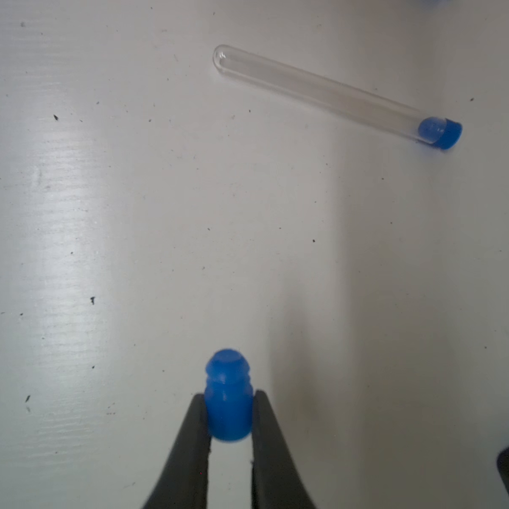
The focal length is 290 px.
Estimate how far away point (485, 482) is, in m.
0.192
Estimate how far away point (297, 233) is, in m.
0.184
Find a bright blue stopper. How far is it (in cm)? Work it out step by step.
Pixel: (226, 396)
Edge pixels: (204, 395), (253, 395)
Size in the image = 253 − 204 = 49 px
Real size ≈ 1.5 cm
Depth = focal length × real size ÷ size in the image = 290 × 1.5 ÷ 49 = 8.9 cm
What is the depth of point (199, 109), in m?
0.181
